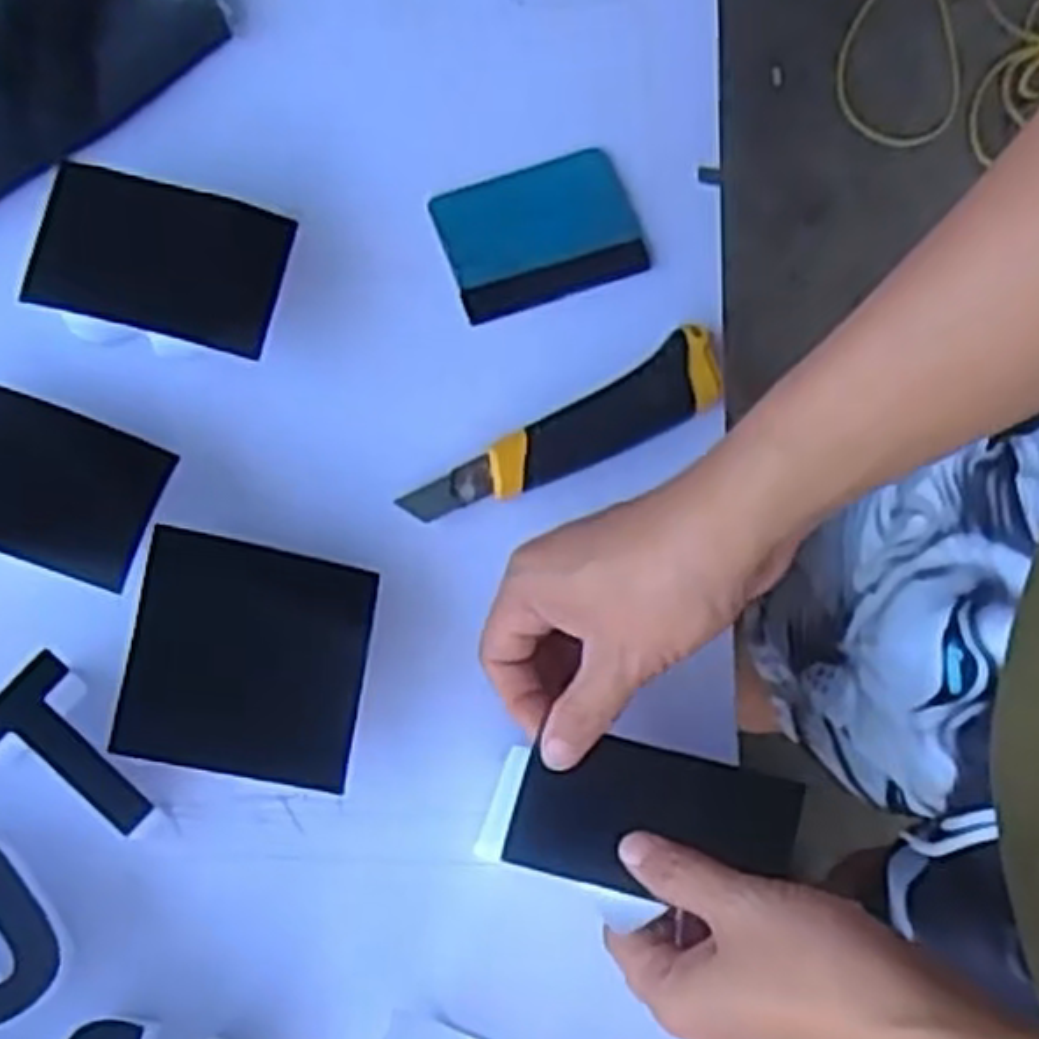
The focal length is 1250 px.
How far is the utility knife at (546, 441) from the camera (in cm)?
60.4
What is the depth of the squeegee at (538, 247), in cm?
63.4
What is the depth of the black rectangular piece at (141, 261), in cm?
57.6
